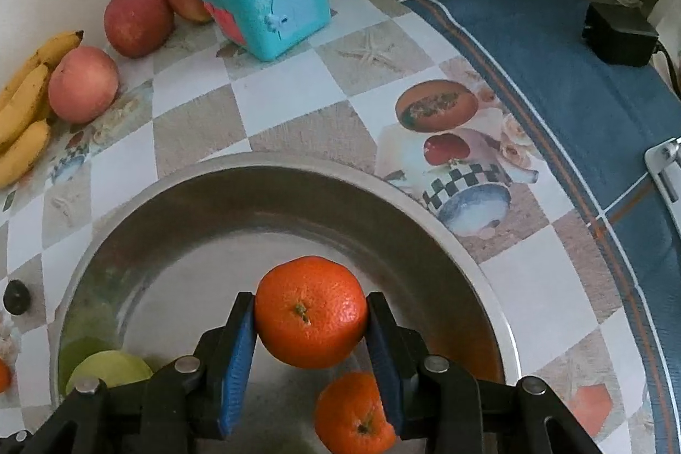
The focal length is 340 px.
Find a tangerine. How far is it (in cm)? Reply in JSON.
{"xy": [310, 304], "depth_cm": 10.3}
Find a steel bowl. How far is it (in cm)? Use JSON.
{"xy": [161, 275], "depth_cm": 17.9}
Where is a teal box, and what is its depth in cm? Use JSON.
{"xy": [273, 3], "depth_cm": 18.7}
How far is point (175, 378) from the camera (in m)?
0.073
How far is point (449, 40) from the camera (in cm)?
20.2
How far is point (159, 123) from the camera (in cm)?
23.0
